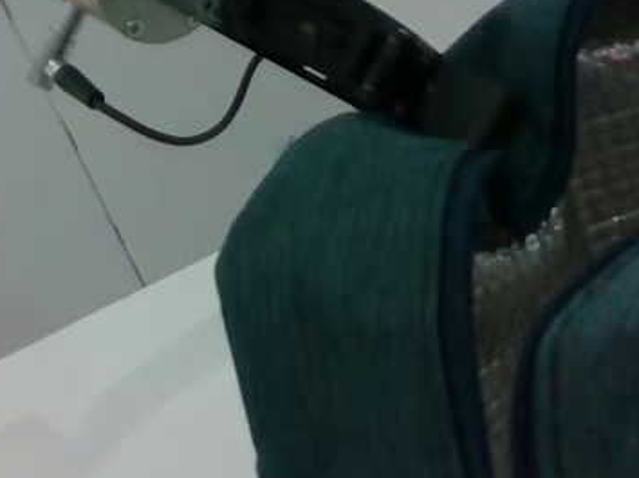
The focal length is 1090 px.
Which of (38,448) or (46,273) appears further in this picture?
(46,273)

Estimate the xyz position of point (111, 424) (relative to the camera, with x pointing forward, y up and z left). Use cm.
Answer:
(53.6, -9.1, 10.2)

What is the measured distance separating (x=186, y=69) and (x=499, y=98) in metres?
1.077

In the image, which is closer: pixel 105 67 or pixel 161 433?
pixel 161 433

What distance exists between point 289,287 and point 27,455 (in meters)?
0.366

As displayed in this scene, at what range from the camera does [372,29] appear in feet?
0.896

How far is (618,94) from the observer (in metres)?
0.254

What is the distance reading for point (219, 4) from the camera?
283mm

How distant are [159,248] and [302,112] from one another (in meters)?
0.246

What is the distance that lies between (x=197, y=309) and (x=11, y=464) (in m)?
0.142

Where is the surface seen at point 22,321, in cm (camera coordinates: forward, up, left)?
(135.2, -10.4, 37.0)

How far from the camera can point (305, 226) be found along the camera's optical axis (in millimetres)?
219

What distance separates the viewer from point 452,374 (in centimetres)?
19.4

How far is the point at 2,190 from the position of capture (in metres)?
1.293

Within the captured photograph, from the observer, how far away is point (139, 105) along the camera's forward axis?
1.297 meters

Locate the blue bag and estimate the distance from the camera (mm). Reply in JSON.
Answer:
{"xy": [363, 343], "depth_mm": 204}

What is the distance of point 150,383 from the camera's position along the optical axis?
1.849 feet

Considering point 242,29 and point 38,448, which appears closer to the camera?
point 242,29
